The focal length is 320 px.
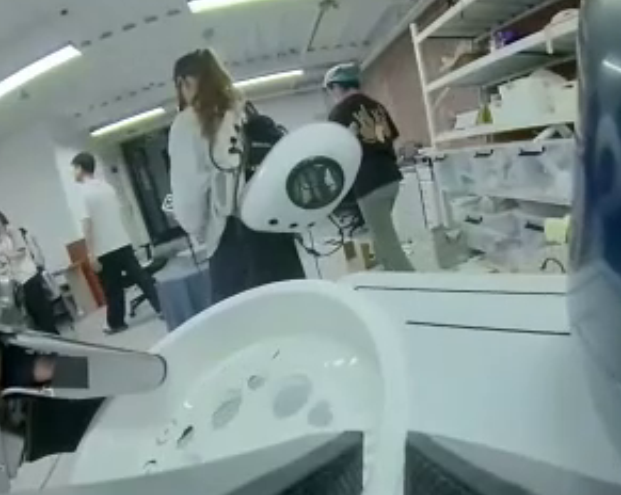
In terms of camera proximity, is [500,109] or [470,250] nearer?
[500,109]

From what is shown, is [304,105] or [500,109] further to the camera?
[304,105]

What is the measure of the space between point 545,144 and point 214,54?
1.512 m

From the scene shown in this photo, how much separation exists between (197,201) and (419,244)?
2304 mm

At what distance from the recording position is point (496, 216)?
177.6 centimetres

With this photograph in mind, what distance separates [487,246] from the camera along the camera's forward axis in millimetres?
1963

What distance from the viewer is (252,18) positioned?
337.1 centimetres

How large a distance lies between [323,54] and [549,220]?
4.575 m

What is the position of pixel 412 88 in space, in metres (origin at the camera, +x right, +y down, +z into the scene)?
(1.237, -2.080, 3.810)

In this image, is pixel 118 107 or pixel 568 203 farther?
pixel 118 107

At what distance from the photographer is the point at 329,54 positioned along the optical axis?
474.7cm

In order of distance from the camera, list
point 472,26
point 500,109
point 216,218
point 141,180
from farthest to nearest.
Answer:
point 141,180
point 472,26
point 500,109
point 216,218

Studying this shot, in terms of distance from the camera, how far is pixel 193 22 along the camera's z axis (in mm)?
3154

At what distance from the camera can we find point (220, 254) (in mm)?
1239

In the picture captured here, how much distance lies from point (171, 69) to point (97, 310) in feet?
11.587

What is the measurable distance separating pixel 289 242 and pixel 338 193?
42.5cm

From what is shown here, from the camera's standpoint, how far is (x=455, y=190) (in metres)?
2.317

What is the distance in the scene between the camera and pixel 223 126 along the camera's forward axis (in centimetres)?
108.8

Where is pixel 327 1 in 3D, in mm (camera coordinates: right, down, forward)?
(59, -2280, 2646)

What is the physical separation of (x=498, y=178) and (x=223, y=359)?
206.0 cm

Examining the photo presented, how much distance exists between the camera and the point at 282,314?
6.78 inches

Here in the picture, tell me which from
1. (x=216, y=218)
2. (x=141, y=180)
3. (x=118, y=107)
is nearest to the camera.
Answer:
(x=216, y=218)

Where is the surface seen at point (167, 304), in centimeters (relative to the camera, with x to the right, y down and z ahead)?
(-66.1, 24.8, 145.8)
